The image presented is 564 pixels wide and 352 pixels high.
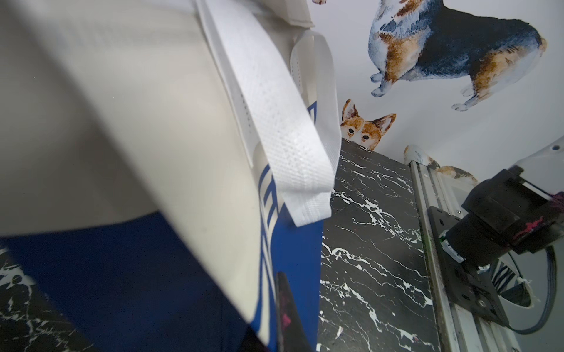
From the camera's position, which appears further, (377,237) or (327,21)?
(327,21)

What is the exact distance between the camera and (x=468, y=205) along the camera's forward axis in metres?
0.307

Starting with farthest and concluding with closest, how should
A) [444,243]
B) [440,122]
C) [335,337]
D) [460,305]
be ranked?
[440,122], [444,243], [460,305], [335,337]

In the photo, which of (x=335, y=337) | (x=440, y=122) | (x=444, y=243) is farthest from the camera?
(x=440, y=122)

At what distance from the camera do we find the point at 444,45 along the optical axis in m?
0.451

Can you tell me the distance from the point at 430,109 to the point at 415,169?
0.153 metres

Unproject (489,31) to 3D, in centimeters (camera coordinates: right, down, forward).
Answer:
(44.9, -27.5, 41.2)

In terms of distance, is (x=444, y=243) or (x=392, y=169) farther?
(x=392, y=169)

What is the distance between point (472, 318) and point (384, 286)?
0.124 m

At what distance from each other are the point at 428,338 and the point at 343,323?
109 millimetres

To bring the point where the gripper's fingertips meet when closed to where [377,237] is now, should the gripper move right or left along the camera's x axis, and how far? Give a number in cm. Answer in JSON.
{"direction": "right", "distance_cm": 17.4}

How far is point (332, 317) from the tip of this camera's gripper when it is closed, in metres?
0.186

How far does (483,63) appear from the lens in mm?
436

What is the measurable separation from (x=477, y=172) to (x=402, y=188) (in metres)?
0.259

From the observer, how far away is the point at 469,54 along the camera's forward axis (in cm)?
43.9

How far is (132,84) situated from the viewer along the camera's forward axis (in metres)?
0.041

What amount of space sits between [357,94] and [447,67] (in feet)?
0.663

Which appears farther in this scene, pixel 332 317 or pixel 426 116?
pixel 426 116

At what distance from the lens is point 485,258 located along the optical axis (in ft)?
0.989

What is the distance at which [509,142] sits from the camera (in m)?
0.479

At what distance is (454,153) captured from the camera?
54.0 cm

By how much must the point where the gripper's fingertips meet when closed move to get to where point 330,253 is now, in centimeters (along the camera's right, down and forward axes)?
(8.0, 6.4, 19.7)

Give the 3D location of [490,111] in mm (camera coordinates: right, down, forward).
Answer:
(510, -135, 466)

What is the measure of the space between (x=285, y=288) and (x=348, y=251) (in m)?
0.259

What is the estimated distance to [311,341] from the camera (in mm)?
199

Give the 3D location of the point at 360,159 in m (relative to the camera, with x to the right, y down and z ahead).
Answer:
(0.225, -0.031, 0.525)

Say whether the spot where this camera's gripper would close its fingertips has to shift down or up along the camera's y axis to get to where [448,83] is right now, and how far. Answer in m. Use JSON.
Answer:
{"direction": "up", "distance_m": 0.251}
